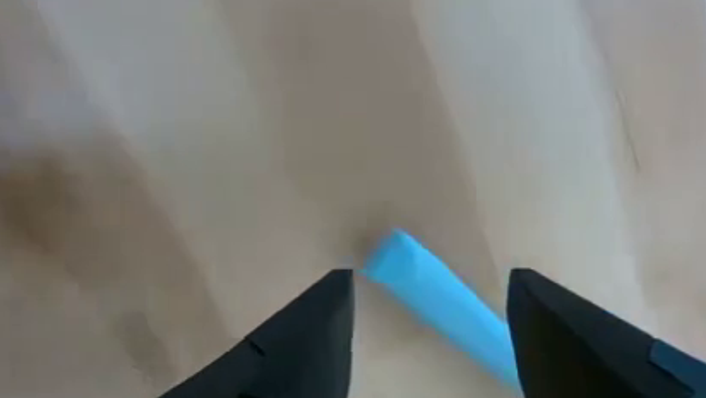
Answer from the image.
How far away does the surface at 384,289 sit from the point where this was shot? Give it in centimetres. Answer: Looks like 15.4 cm.
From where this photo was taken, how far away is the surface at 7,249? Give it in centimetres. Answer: Estimated at 13.1 cm.
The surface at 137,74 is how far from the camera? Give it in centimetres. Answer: I'd say 13.1 cm.
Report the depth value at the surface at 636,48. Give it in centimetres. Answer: It's 15.7 cm away.
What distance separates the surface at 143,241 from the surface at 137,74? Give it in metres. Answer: About 0.039 m, straight-line.
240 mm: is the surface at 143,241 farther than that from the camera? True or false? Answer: False
